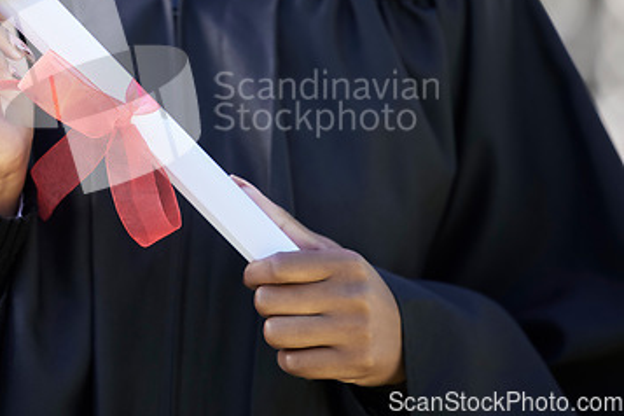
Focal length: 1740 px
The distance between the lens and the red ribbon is 1.049 metres.
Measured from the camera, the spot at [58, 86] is 1.022 metres away.
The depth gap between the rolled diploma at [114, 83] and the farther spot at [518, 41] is 0.191 metres.
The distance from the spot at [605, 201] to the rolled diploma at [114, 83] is 0.370 metres.
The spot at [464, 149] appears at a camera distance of 1.188 metres.
